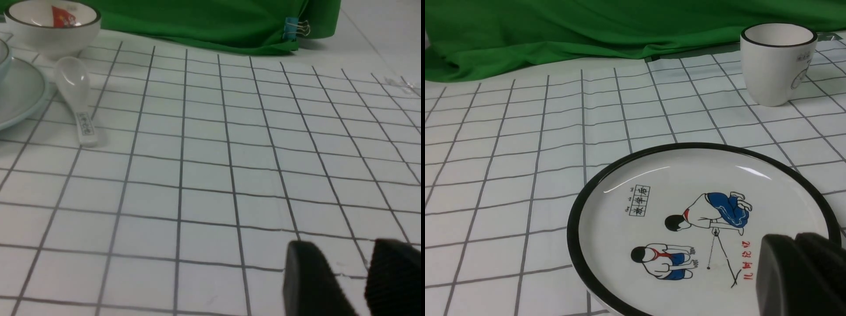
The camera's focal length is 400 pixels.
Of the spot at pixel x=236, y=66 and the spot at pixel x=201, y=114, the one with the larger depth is the spot at pixel x=236, y=66.
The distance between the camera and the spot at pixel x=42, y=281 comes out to 25.4 cm.
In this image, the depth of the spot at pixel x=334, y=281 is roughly 8.9 cm.
